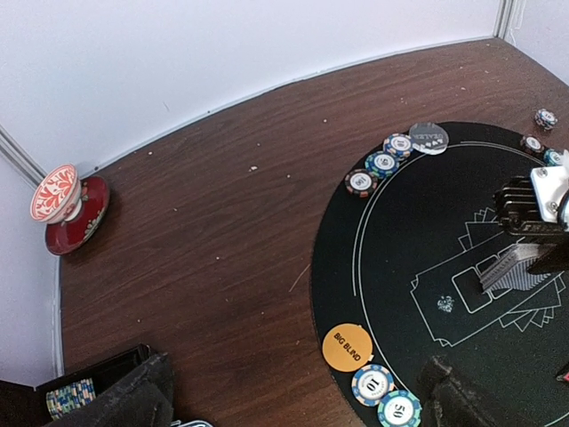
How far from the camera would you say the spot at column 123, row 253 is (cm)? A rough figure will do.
It's 38 centimetres away.
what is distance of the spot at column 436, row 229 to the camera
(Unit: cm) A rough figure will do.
Maybe 33 centimetres.
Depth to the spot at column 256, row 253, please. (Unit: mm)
It's 350 millimetres away.
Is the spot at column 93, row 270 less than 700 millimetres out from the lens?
yes
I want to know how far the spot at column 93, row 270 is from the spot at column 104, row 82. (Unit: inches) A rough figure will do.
About 12 inches apart.
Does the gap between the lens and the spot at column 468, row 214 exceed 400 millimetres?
no
